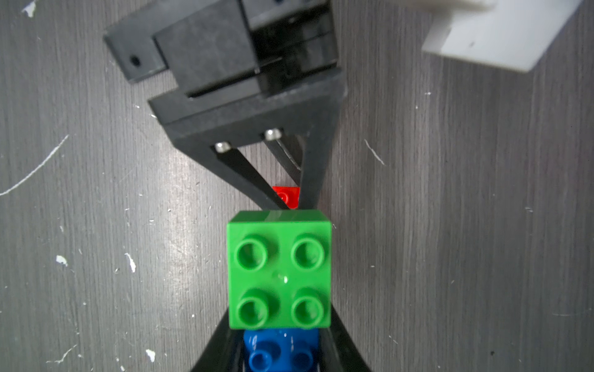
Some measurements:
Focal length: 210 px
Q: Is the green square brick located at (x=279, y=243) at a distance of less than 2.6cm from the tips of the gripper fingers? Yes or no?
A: no
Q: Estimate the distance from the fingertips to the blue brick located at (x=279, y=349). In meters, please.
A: 0.018m
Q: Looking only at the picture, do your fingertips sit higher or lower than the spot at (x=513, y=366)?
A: higher
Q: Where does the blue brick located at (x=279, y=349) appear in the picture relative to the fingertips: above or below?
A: below
